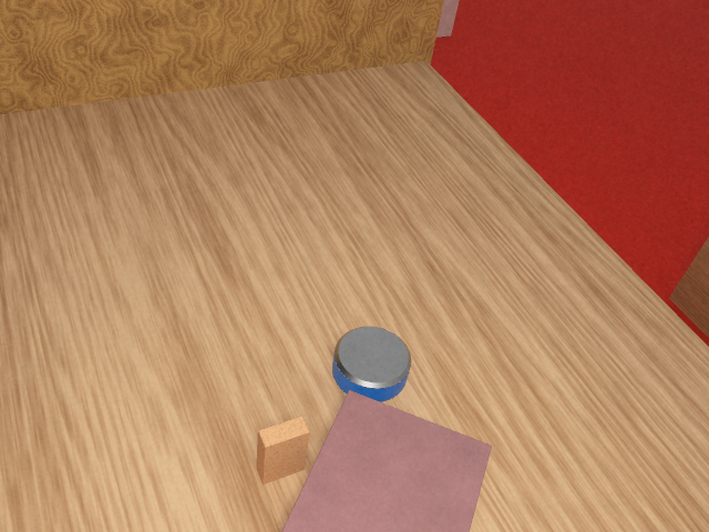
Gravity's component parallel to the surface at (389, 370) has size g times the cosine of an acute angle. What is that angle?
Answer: 90 degrees
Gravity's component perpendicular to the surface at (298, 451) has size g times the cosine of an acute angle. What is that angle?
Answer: 90 degrees
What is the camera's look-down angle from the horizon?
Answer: 44 degrees
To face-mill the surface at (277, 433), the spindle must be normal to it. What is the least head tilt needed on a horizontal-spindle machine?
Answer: 90 degrees
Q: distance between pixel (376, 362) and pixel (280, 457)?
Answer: 0.155 m
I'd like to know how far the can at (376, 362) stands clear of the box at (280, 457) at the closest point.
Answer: 0.088 m
